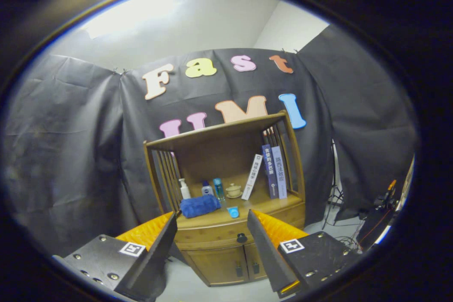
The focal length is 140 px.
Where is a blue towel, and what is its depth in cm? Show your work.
Position in the image: (200, 206)
Edges: (181, 209), (219, 202)
Apparent span = √((219 - 181)² + (209 - 202)²) = 39 px
Actual span ≈ 17.3 cm
Depth = focal length · actual span / apparent span = 140 · 17.3 / 39 = 62.1 cm
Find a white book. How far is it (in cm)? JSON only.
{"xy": [257, 161], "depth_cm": 63.9}
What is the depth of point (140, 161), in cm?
85.5
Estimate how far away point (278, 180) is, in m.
0.55
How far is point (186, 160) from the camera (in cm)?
85.7
